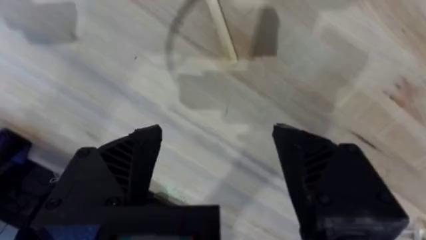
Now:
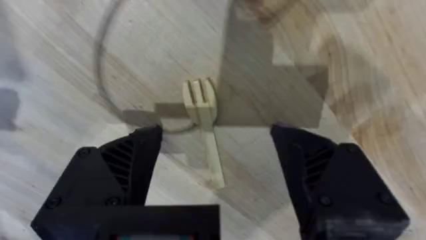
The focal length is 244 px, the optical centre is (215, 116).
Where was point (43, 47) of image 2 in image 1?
out of view
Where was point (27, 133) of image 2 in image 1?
[85, 43]
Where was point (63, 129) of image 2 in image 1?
[109, 33]
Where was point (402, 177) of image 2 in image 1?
[393, 22]
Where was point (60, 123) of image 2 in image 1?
[107, 27]
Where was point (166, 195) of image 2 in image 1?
[194, 86]
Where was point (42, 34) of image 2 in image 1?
out of view
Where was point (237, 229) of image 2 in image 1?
[260, 114]
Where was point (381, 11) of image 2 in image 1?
out of view
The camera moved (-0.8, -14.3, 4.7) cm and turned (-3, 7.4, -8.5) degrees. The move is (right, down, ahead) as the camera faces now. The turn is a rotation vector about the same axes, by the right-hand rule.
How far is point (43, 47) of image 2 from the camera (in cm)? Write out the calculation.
Match in image 1: out of view, so can't triangulate
Depth ≈ 17.6 cm
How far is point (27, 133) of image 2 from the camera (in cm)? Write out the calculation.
Match in image 1: (85, 43)
Lens distortion: small
Without the rotation = (85, 43) rotated by (3, -7.4, 8.5) degrees = (53, -1)
Shift in y = -1 - 133 = -134 px
Pixels from centre = -1 - 116 = -117 px
Depth = (focal length * move down - pixels from centre * move ahead) / shift = (244 * (-14.3) - (-117) * 4.7) / (-134) = (-3489.2 - (-549.9)) / (-134) = -2939.3 / (-134) = 21.9 cm
